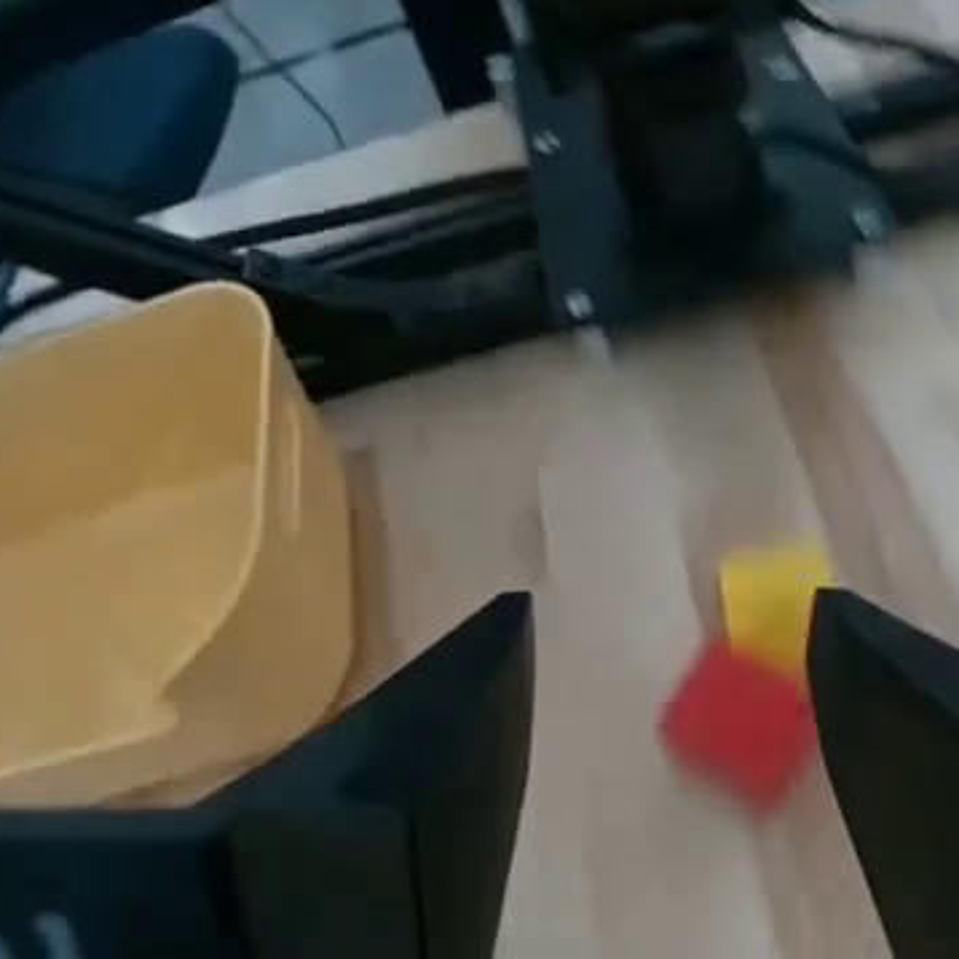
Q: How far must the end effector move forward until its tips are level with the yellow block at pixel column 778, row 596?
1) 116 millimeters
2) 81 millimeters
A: 1
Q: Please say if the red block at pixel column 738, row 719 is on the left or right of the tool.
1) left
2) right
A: 2
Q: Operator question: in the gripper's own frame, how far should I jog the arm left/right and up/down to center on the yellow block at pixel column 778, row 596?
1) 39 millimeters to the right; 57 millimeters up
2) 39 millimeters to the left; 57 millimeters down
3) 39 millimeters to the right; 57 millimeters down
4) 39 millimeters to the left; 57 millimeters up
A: 3
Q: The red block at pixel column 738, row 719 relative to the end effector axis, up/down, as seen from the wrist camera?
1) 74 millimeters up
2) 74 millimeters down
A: 2
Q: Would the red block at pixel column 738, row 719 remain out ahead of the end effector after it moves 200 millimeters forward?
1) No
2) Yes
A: 1
